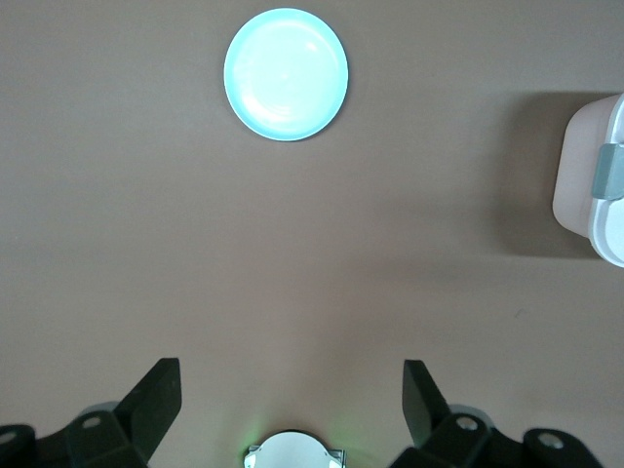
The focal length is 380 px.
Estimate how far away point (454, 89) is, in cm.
57.2
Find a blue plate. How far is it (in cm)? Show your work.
Location: (285, 70)
Endpoints: (224, 74), (347, 74)
Size in the image = 347 - 224 = 123 px
Actual size ~ 18.4 cm
Distance = focal length * actual size / size in the image = 380 * 18.4 / 123 = 56.8 cm
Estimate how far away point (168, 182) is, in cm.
62.1
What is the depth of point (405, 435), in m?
0.719
